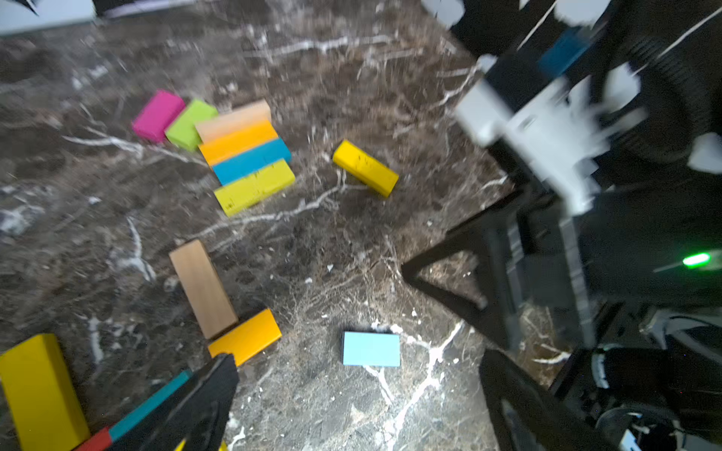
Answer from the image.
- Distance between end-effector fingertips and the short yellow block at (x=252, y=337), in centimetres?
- It's 18.2 cm.
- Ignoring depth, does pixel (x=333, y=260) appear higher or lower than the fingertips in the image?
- In the image, pixel (x=333, y=260) appears higher than the fingertips.
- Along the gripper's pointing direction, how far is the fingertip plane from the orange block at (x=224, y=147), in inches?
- The orange block at (x=224, y=147): 9.9 in.
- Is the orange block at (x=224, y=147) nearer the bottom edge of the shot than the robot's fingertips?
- No.
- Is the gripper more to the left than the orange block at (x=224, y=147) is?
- no
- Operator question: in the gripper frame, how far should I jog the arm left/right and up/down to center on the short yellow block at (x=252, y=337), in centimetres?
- Move the gripper 9.7 cm to the left and 11.4 cm down.
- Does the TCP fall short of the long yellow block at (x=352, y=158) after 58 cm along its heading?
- no
